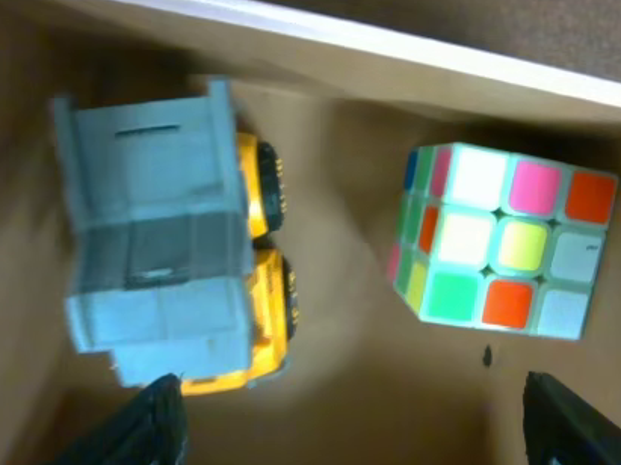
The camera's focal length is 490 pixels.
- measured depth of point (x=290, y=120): 200 millimeters.
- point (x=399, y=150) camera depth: 204 millimeters.
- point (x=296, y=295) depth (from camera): 211 millimeters.
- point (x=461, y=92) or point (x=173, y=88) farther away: Point (x=173, y=88).
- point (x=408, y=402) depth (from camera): 221 millimeters.
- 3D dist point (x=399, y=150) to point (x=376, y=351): 88 millimeters.
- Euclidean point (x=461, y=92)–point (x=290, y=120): 85 millimeters.
